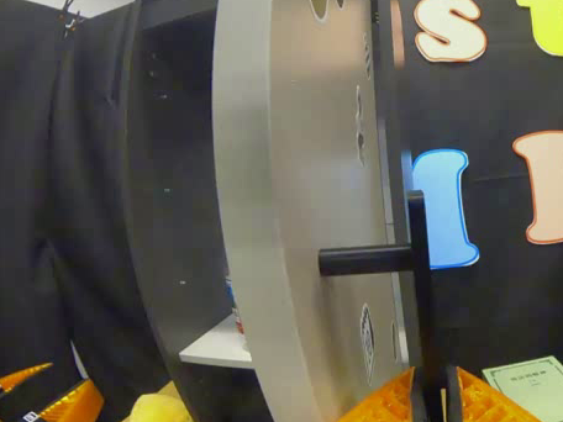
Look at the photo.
**What's the camera depth reading for the spot at pixel x=466, y=421 in cm? A rough figure will do. Digits only.**
9

**Range to the spot at pixel x=436, y=370 in cm? A rough figure will do. Digits only.**
12

**Need depth of the spot at pixel x=203, y=358 from the camera. Use cm. A rough figure will do. Digits only.**
44

**Is the spot at pixel x=499, y=180 nearer than 100 centimetres to the camera or not?**
Yes.

**In this image, which is closer: the spot at pixel x=495, y=290 or the spot at pixel x=278, y=251?**
spot at pixel x=278, y=251

**What's the spatial distance between the spot at pixel x=511, y=262 and the spot at pixel x=436, y=370 in cm? A rough figure will do. Digits only.**
79

**distance camera the spot at pixel x=511, y=262
Use cm. A rough figure will do. Digits only.**
76

